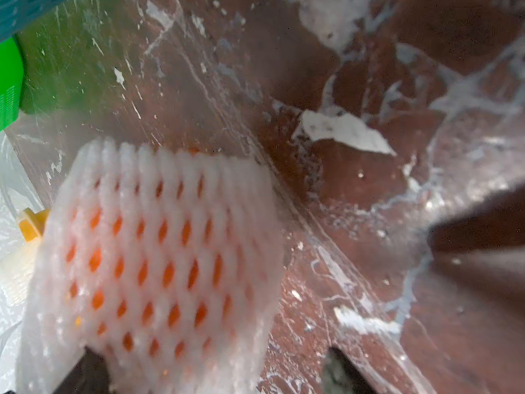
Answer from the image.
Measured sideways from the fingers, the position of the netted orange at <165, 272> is 13 mm left.
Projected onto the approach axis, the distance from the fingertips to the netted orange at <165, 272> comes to 9 mm.
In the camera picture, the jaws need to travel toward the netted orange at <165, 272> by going up.
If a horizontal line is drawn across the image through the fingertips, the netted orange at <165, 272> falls above it.
